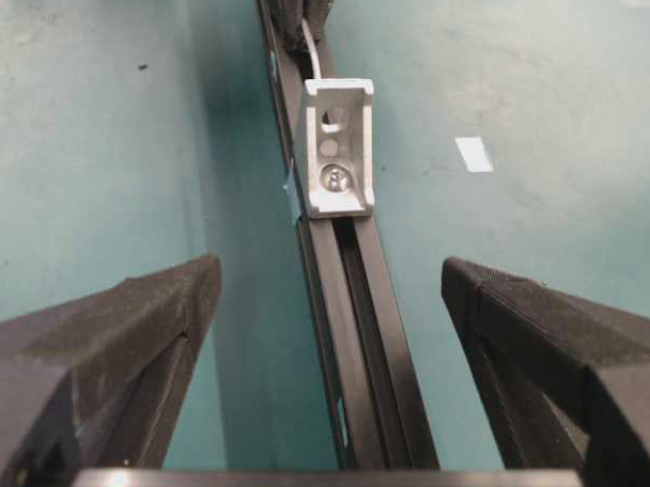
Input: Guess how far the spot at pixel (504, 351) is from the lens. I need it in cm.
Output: 13 cm.
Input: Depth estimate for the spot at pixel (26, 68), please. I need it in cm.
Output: 26 cm.
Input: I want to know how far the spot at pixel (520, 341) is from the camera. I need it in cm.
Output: 12 cm.
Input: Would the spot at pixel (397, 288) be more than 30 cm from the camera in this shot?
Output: No.
